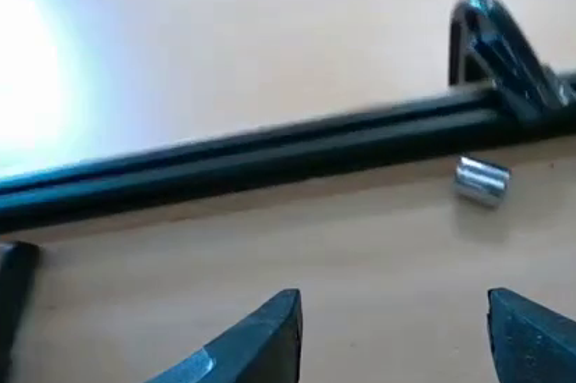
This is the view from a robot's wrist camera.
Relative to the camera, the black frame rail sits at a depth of 0.208 m.
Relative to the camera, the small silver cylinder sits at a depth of 0.188 m.
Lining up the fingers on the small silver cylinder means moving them 0.043 m right and 0.010 m up.
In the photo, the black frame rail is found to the left of the gripper.
